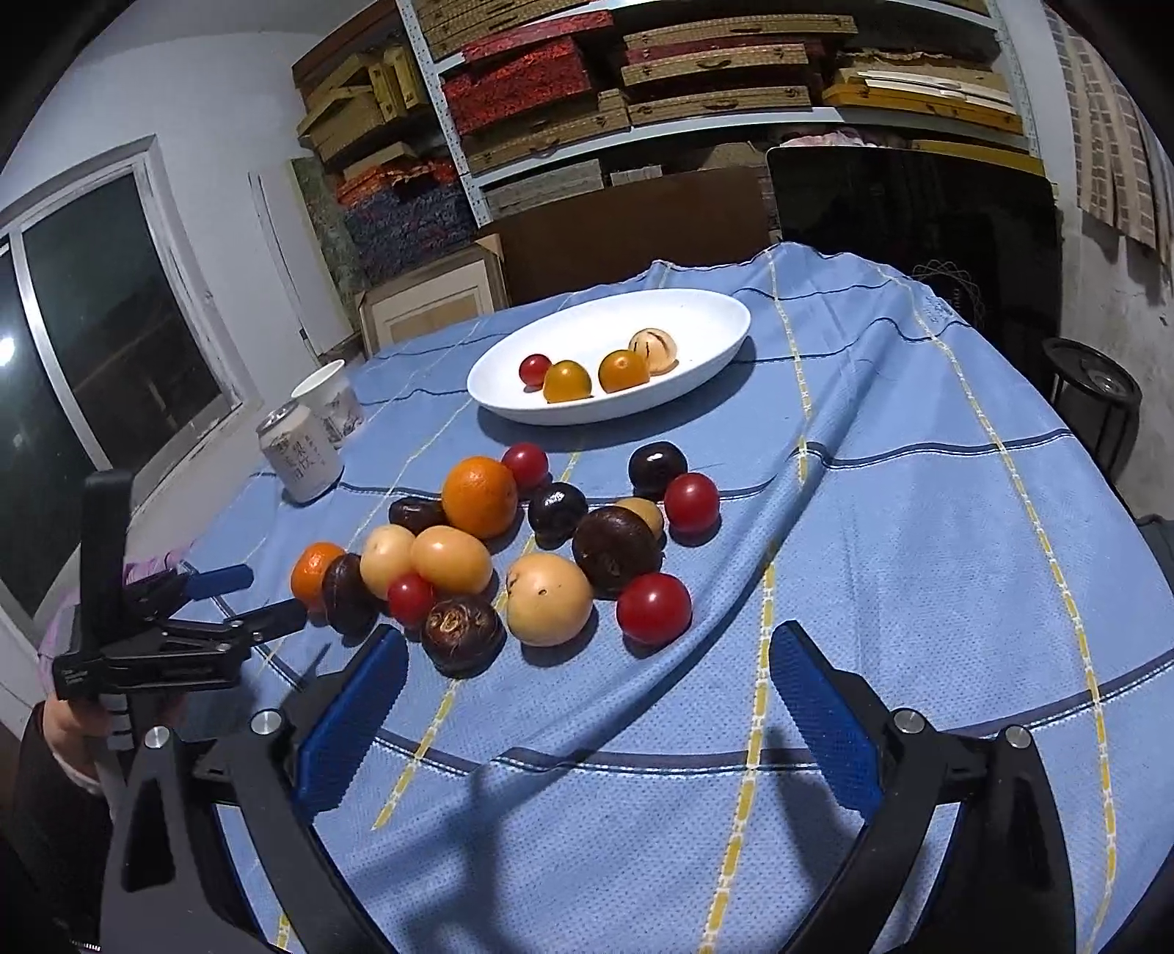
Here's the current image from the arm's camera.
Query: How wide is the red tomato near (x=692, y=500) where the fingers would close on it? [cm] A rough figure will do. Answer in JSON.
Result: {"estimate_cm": 3}
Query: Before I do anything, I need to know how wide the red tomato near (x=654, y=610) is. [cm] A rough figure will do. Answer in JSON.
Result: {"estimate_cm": 3}
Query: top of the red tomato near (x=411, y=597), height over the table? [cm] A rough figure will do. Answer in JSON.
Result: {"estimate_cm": 3}
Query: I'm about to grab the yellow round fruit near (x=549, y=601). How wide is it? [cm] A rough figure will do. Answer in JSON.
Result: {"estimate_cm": 4}
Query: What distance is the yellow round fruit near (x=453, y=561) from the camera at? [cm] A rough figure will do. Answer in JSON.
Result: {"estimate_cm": 21}
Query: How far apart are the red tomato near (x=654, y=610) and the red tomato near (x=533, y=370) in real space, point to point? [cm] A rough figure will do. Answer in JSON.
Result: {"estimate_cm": 27}
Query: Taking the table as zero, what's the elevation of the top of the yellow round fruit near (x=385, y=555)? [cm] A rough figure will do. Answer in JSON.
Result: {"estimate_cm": 4}
